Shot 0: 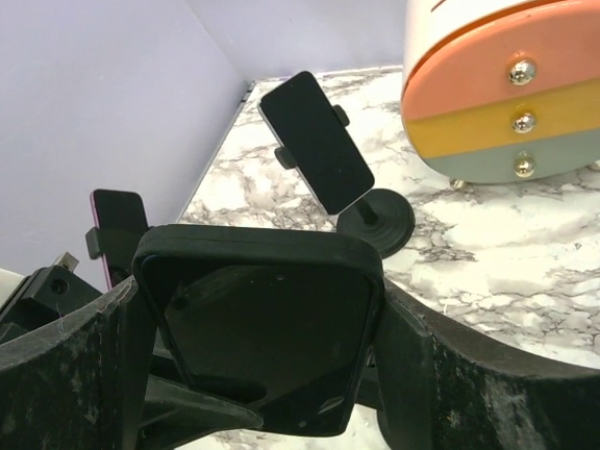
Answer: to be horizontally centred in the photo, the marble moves left.
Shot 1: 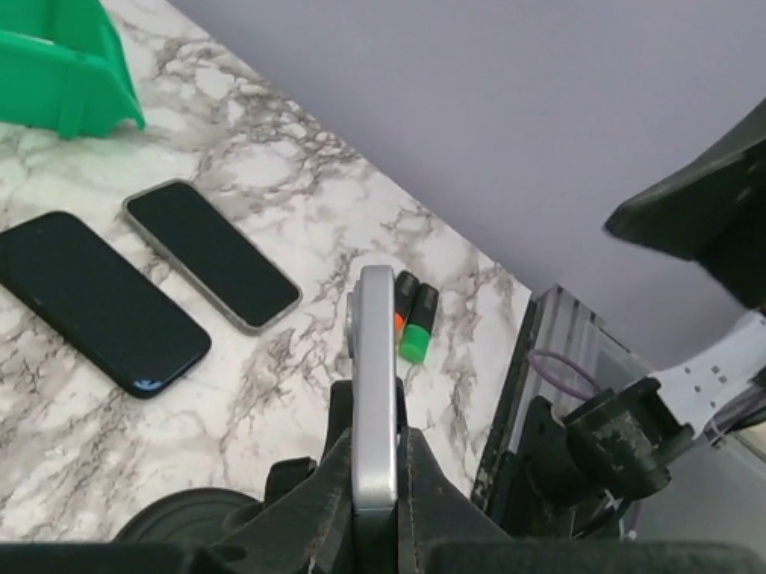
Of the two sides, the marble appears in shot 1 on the left.
